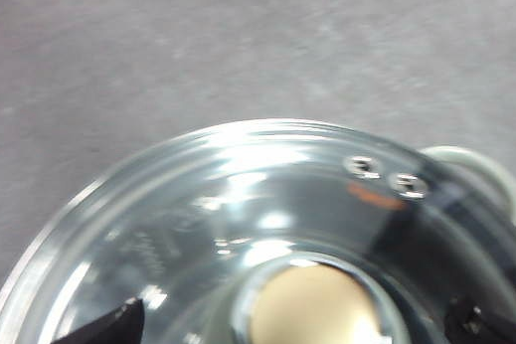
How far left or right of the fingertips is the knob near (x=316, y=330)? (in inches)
0.2 in to the right
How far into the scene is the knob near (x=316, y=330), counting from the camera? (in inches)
around 5.3 in
